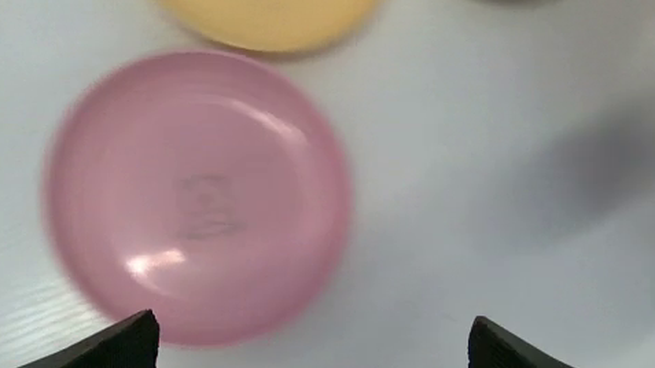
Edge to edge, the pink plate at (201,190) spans 20.7 cm.
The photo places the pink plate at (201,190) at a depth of 37.6 cm.
